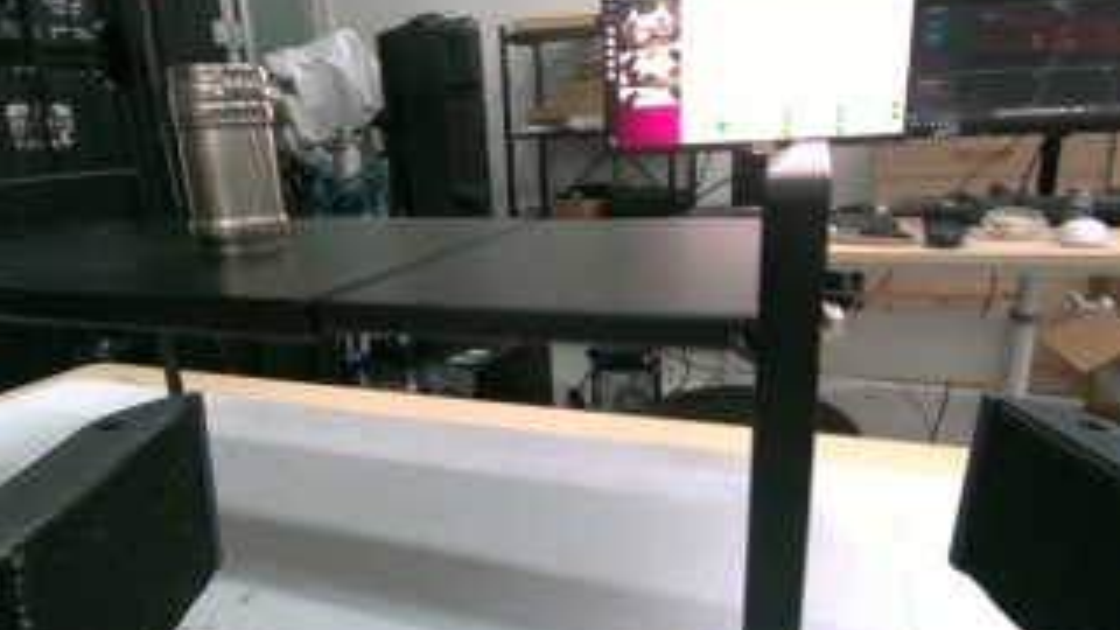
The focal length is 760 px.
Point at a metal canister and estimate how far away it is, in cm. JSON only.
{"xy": [218, 89], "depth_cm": 30.9}
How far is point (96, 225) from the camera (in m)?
0.486
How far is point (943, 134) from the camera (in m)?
1.505
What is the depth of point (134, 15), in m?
1.280
